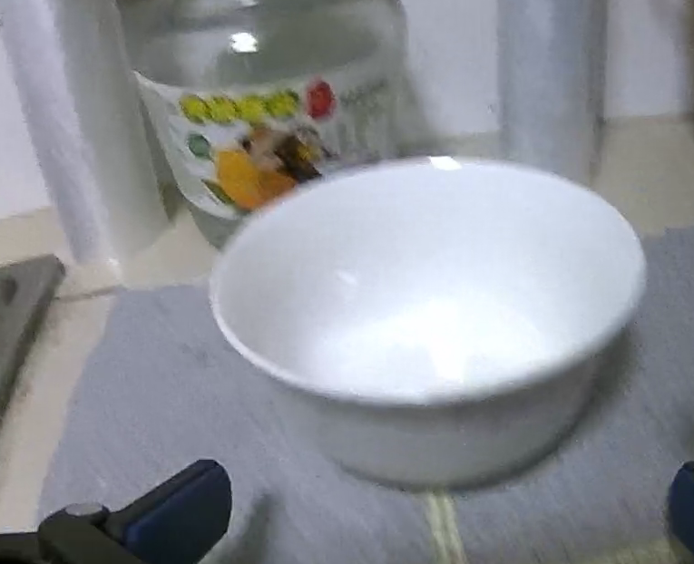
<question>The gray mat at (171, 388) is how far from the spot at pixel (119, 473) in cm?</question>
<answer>About 3.8 cm.</answer>
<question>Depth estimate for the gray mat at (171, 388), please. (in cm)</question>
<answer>About 22.0 cm.</answer>
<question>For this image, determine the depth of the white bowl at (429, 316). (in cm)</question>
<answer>About 21.0 cm.</answer>
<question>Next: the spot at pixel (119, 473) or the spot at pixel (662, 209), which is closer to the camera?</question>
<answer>The spot at pixel (119, 473).</answer>
